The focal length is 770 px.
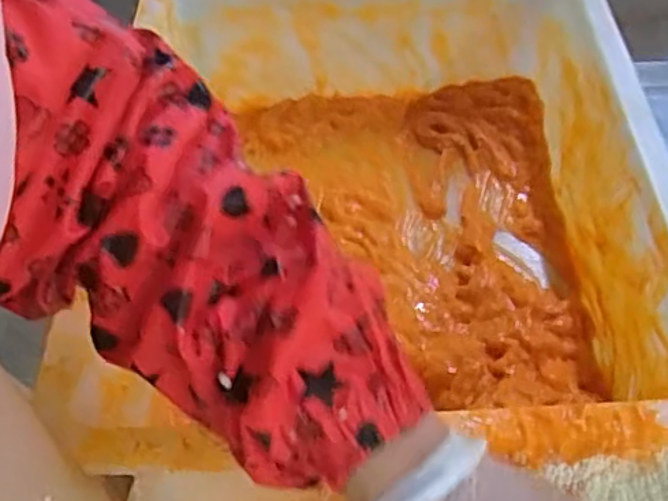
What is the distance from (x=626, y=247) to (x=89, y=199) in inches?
14.16

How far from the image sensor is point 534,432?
0.37 meters

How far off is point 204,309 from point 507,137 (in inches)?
19.18

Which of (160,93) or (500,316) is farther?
(500,316)

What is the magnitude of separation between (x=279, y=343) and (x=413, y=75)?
1.716ft

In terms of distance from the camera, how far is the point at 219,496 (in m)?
0.43

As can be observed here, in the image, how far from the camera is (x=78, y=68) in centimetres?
29.5

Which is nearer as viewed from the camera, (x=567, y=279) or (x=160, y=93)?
(x=160, y=93)

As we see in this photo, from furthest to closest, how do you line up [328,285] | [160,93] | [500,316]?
[500,316], [160,93], [328,285]

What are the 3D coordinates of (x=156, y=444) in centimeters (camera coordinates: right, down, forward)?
(-8.8, 9.7, 38.0)

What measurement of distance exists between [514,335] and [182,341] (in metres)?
0.32

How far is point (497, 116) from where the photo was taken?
2.441 feet

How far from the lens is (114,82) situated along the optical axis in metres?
0.31

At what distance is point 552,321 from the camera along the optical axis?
570 millimetres

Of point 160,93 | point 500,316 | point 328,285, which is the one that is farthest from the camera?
point 500,316

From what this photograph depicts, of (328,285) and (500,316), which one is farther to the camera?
(500,316)

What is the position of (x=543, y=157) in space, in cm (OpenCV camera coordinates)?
(19.3, -8.4, 71.1)

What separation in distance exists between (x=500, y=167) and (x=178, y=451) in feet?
1.45

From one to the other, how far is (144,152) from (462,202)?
1.340 feet

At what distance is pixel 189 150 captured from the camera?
1.148ft

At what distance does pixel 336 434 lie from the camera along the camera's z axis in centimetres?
29.8

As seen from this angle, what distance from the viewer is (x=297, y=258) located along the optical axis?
0.32 m

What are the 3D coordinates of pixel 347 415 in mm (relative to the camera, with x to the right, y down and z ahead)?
(6, 66, 299)
